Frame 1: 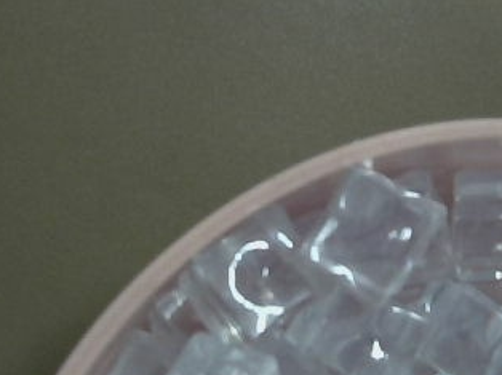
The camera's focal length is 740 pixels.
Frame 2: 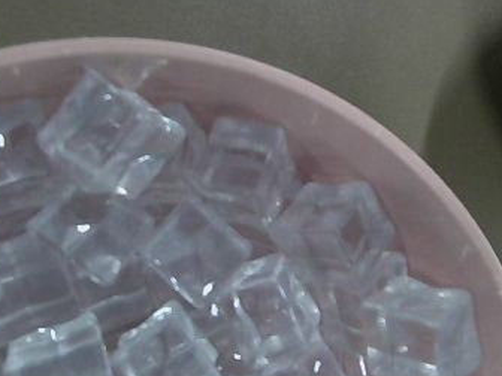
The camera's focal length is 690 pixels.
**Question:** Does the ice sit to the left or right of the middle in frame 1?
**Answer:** right

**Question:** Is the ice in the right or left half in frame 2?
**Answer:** left

